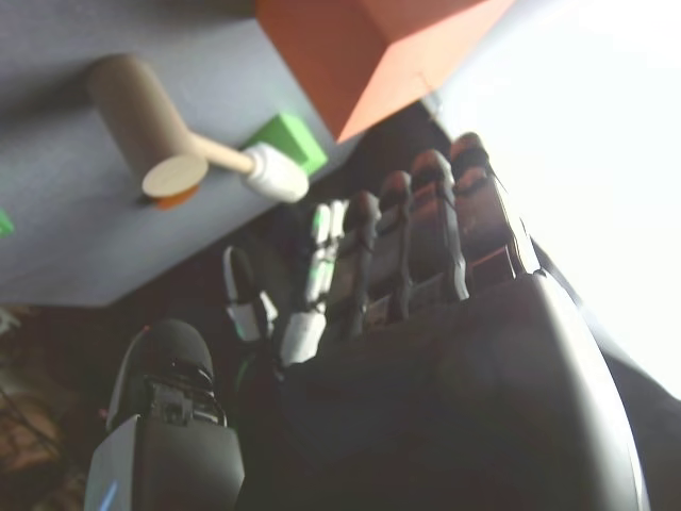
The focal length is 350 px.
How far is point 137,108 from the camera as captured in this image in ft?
0.633

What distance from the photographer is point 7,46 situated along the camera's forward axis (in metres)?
0.155

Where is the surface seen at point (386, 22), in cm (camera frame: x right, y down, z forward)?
(1.0, -11.3, 15.8)

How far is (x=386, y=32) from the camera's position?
157mm

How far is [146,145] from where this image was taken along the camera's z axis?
0.622 feet

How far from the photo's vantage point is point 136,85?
0.197 metres

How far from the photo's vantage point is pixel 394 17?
0.522 ft

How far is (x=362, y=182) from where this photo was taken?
36.64 inches

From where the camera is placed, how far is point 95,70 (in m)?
0.197

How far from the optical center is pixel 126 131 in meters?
0.192
